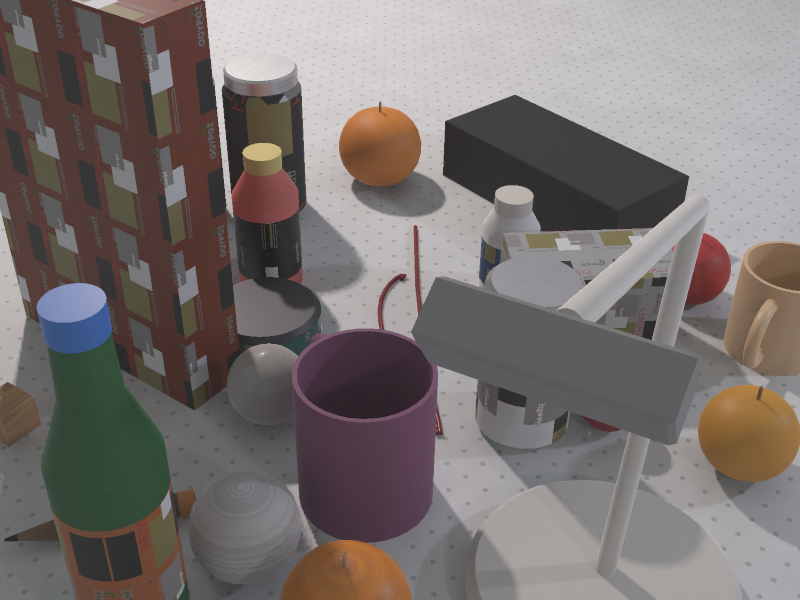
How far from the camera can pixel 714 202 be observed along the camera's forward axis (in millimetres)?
1001

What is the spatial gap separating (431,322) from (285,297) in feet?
1.54

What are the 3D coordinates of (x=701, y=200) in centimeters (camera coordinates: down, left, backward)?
(-4.9, -15.0, -52.1)

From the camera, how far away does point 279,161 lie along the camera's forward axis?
32.11 inches

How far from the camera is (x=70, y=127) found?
2.214 feet

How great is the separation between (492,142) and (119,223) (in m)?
0.40

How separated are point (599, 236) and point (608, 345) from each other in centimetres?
48.5

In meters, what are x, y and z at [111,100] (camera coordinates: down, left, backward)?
(-0.121, 0.174, -0.634)

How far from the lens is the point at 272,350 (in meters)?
0.72

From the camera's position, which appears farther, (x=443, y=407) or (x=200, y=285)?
(x=443, y=407)

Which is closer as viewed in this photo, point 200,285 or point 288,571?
point 288,571

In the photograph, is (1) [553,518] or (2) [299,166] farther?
(2) [299,166]

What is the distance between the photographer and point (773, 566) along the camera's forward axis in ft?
2.12

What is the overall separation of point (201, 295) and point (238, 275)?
0.18m

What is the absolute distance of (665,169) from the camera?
3.047 ft

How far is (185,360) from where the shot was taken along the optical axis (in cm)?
72.6

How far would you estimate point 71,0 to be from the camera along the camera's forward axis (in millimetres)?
613
